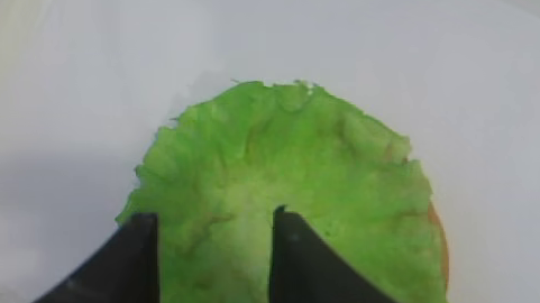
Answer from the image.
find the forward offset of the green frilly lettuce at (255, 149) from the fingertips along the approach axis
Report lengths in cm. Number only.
8.1
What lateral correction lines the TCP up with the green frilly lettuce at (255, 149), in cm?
right by 1.6
